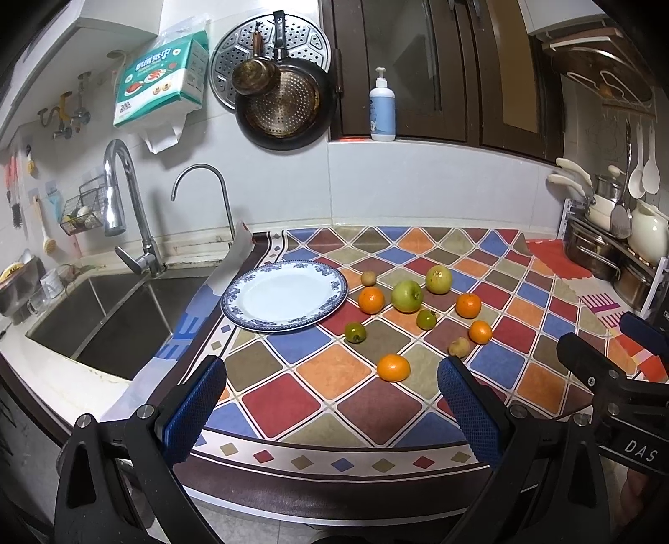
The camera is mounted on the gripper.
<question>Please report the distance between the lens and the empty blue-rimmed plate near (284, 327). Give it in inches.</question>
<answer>13.9 inches</answer>
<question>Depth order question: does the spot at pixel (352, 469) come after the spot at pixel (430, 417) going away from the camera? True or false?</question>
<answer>False</answer>
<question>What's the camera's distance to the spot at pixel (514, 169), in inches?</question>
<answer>19.9 inches</answer>
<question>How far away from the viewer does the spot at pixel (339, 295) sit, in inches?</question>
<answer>16.3 inches</answer>
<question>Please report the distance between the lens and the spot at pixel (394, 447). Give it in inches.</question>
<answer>8.1 inches</answer>
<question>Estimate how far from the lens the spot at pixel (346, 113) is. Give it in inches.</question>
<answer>21.1 inches</answer>
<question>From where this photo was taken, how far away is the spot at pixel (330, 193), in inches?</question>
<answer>23.0 inches</answer>
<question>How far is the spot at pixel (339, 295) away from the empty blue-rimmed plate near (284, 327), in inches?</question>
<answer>4.2 inches</answer>
